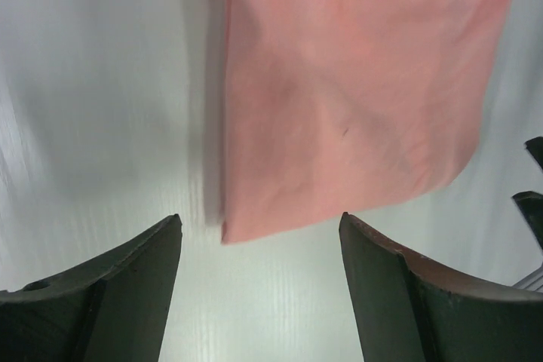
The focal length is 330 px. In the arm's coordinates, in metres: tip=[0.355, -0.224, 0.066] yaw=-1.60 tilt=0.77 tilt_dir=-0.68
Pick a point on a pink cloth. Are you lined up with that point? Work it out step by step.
Pink cloth: pixel (359, 75)
Spot straight below the gripper: (215, 190)
Gap right in the image ≈ 0.108 m
Gap up in the image ≈ 0.067 m
Image right, in the arm's axes = (cos(yaw), sin(yaw)) = (cos(-1.60), sin(-1.60)) = (-0.029, -1.000)
Image up, in the arm's axes = (-sin(yaw), cos(yaw)) = (1.000, -0.029)
Move = gap right × image right + gap up × image up = 0.108 × (-0.029, -1.000) + 0.067 × (1.000, -0.029) = (0.064, -0.110) m
Target = tip + move = (0.355, -0.224) + (0.064, -0.110) = (0.419, -0.334) m
Distance to move = √(0.064² + (-0.110)²) = 0.127 m
Lined up (within 0.02 m)? 0.127 ≥ 0.02, so no
